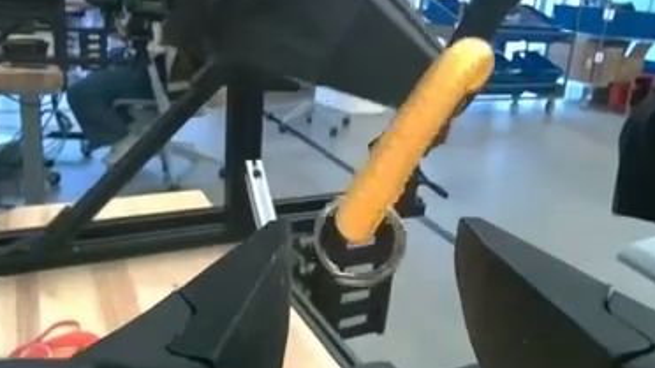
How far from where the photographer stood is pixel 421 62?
146 millimetres

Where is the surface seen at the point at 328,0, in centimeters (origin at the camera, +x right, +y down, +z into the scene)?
(0.0, -4.8, 14.7)

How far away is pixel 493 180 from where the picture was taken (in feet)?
11.79

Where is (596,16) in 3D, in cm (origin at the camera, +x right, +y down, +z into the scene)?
(246.1, -153.2, 509.8)

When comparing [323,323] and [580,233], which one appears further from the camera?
[580,233]

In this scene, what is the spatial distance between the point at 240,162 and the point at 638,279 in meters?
2.35

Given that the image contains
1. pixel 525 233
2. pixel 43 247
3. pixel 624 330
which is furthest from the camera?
pixel 525 233

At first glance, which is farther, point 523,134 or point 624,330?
point 523,134

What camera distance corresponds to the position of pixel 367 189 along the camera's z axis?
125mm

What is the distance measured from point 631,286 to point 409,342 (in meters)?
1.11

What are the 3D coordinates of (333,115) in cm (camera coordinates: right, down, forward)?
(4.8, -52.9, 435.6)

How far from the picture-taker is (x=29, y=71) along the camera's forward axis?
1.68 metres

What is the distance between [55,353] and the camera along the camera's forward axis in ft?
1.61

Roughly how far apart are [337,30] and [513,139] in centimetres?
466.7

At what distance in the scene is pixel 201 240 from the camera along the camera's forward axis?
0.70 metres

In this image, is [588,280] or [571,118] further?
[571,118]

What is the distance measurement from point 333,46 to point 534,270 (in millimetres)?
89

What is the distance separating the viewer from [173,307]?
0.233 feet

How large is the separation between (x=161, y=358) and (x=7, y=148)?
3264mm

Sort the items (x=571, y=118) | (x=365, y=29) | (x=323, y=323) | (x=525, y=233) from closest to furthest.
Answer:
(x=365, y=29) → (x=323, y=323) → (x=525, y=233) → (x=571, y=118)

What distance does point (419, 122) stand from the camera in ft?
0.41

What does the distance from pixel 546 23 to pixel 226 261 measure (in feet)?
18.13

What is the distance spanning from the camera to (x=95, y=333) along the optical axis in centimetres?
52.7
